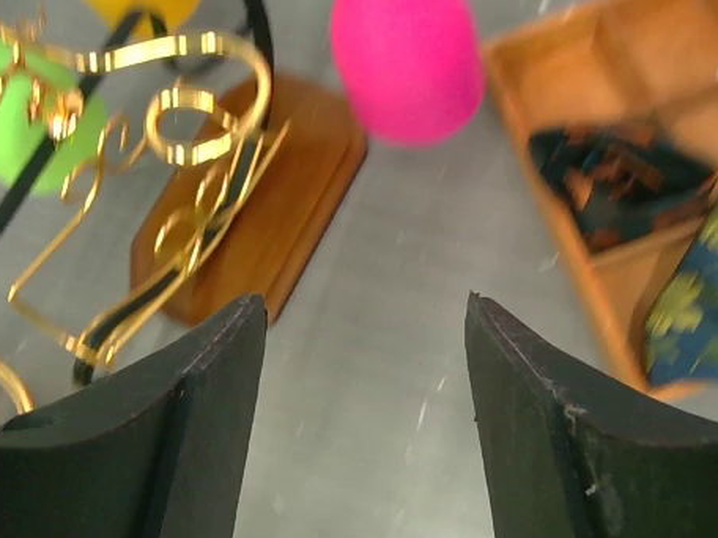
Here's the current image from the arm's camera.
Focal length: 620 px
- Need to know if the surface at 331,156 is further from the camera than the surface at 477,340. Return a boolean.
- true
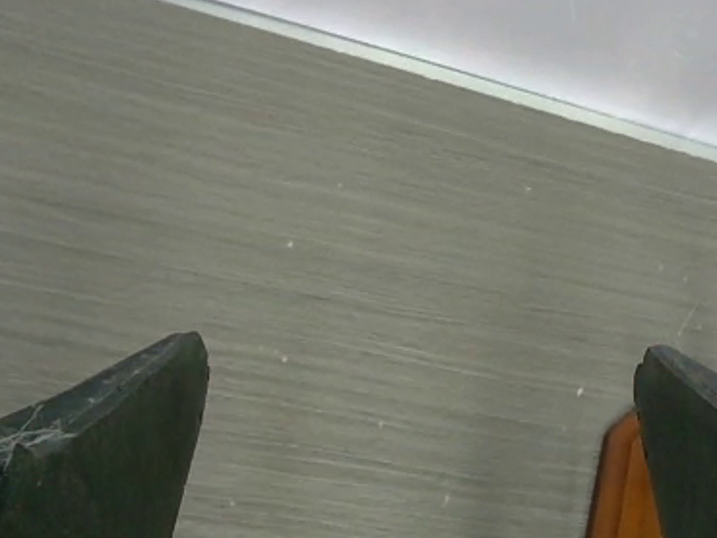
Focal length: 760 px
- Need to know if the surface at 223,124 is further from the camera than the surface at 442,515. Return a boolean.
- true
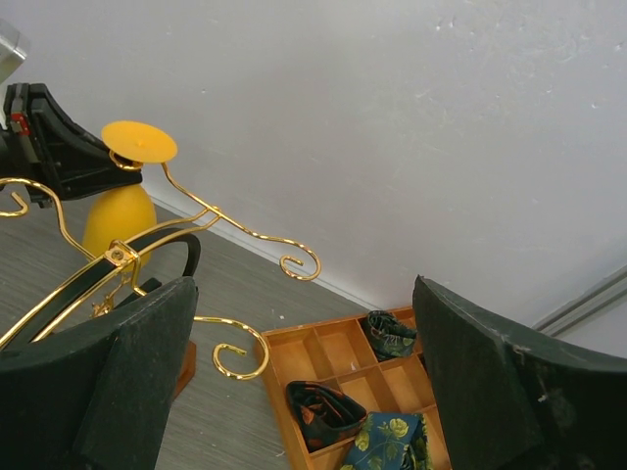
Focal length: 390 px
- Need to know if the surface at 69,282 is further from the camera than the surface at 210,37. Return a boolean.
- false
